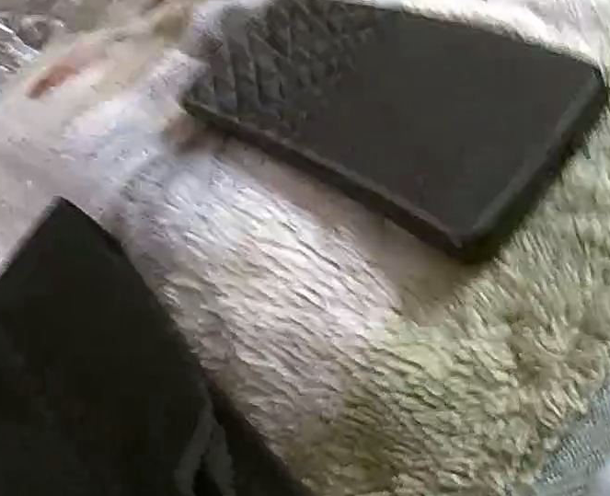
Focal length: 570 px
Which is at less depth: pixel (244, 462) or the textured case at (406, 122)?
pixel (244, 462)

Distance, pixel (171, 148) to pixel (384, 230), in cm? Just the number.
11.1

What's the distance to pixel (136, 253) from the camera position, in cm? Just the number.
19.8

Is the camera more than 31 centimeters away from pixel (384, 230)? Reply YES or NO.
NO.

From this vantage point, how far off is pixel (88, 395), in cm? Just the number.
15.3

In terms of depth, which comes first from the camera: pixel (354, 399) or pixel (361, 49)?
pixel (354, 399)

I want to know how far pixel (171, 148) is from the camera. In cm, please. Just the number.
22.7

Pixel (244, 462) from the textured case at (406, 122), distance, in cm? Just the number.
10.5

